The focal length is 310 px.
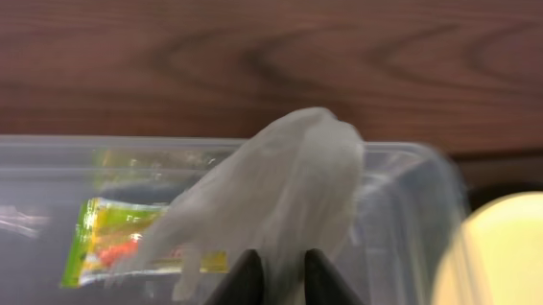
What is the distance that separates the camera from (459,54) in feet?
0.940

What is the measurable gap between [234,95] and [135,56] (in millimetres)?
97

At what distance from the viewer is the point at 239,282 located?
0.074 m

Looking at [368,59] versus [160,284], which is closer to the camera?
[160,284]

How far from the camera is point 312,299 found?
67 millimetres

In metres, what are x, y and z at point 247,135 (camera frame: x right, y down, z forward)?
(-0.020, -0.013, 0.252)

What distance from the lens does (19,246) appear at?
0.710 feet

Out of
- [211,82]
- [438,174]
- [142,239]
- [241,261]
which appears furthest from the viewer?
[211,82]

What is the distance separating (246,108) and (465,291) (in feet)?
0.697

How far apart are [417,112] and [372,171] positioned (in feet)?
0.229

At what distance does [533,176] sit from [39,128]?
0.399 m

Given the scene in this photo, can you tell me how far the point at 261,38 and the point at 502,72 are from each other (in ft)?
0.737

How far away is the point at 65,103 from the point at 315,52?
216mm

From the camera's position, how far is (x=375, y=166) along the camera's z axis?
24.5 centimetres

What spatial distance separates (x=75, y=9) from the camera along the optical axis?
295mm

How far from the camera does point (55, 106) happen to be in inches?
10.11

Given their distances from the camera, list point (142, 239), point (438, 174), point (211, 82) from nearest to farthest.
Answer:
1. point (142, 239)
2. point (438, 174)
3. point (211, 82)

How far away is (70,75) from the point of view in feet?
0.882

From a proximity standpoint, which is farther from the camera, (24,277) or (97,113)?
(97,113)

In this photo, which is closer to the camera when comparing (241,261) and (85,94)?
(241,261)

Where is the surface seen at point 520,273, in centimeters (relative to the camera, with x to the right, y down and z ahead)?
(18.0, 8.8, 21.8)

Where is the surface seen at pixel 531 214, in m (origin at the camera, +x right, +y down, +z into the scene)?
(0.193, 0.046, 0.224)

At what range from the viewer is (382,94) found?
0.882 feet
